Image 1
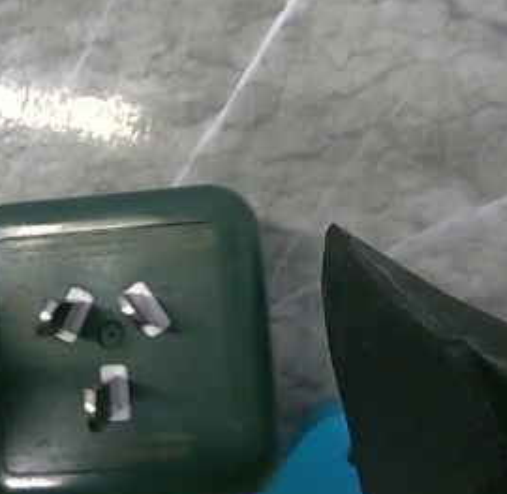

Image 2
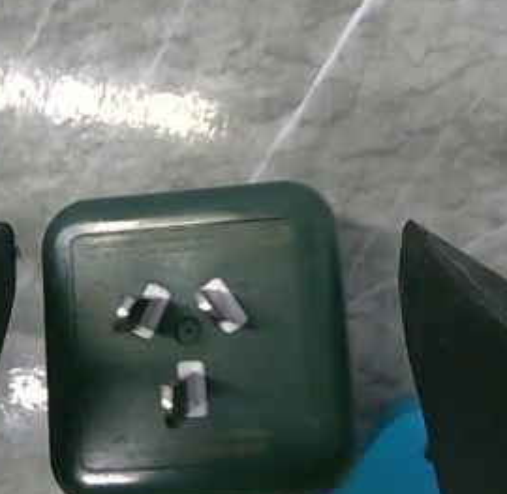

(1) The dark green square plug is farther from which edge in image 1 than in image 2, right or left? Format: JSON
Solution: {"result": "right"}
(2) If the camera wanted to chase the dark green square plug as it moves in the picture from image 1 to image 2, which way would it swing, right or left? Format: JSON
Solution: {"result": "right"}
